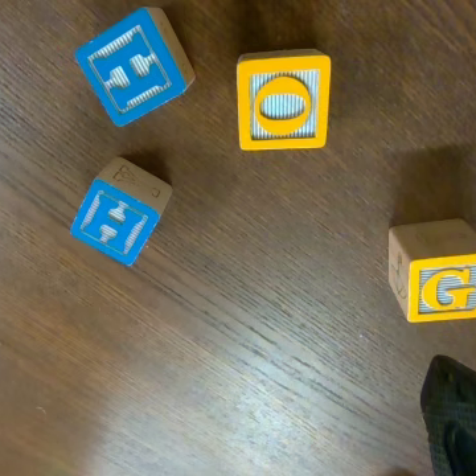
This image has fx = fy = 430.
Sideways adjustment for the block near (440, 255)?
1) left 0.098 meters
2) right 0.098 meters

2) right 0.098 meters

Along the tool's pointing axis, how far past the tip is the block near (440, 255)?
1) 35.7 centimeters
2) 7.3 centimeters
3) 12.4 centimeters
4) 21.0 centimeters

2) 7.3 centimeters

